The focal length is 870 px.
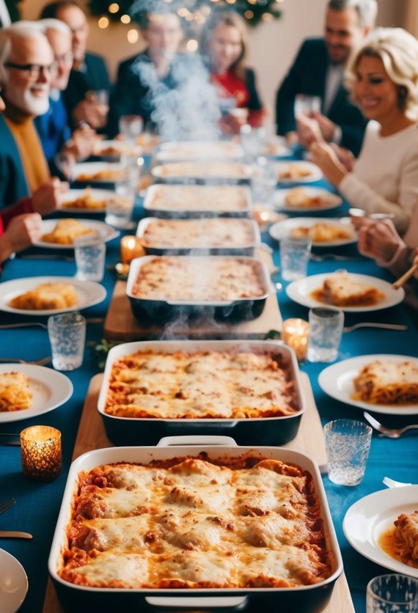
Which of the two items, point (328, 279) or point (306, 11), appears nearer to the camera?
point (328, 279)

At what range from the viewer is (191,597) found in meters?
1.18

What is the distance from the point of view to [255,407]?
1.86m

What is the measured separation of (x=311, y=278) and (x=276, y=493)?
1.39 meters

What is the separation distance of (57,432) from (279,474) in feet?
1.46

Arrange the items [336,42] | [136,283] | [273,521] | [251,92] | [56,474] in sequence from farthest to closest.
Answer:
[251,92] > [336,42] > [136,283] > [56,474] > [273,521]

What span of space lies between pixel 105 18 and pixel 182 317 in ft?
18.5

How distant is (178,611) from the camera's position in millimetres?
1183

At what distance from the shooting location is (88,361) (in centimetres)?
226

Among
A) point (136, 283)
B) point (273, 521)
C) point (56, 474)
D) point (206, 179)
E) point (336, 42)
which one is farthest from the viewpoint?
point (336, 42)

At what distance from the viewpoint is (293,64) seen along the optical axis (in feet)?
19.8

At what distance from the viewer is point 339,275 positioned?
2.77m

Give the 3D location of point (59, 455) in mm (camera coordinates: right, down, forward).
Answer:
(-292, 291, 1689)

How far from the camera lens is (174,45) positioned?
5767 mm

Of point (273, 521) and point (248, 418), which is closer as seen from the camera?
point (273, 521)

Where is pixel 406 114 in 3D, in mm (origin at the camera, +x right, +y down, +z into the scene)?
(850, -829, 3760)

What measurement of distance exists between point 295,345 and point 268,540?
94 cm

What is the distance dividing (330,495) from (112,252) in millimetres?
1795

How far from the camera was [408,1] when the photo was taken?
6.92 metres

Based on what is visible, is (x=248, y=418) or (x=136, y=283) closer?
(x=248, y=418)

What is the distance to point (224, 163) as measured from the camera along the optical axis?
14.4ft

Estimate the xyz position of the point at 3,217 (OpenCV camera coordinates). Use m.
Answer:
(-0.87, -0.38, 3.66)

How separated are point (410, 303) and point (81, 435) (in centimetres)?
156
